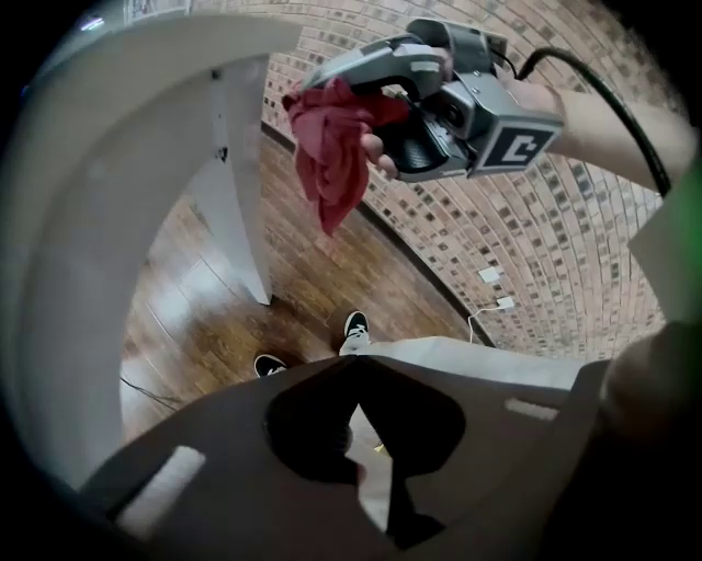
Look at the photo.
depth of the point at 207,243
622 millimetres
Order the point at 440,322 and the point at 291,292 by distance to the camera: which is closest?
The point at 291,292
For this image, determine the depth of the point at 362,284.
894 millimetres
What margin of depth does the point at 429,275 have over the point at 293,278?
322 millimetres
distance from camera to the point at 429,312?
1035 millimetres
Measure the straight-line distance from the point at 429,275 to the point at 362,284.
502 millimetres
